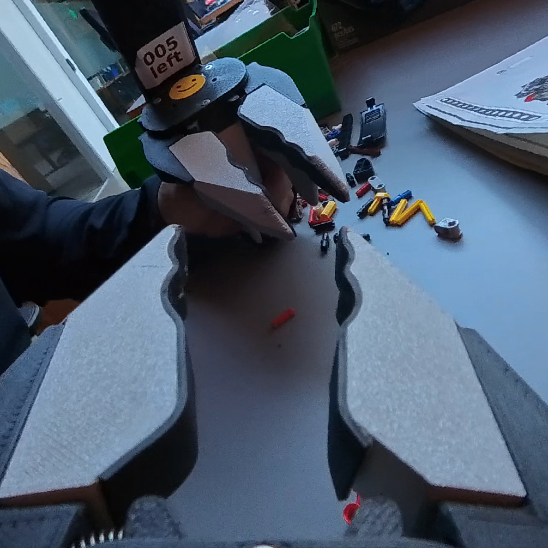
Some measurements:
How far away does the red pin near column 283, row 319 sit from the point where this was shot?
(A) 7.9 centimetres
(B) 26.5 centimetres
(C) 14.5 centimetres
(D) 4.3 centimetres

B

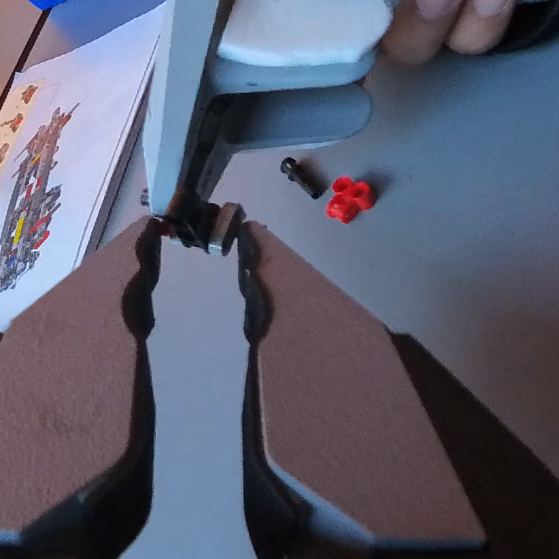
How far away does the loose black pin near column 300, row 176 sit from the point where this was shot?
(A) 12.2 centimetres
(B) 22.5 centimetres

B

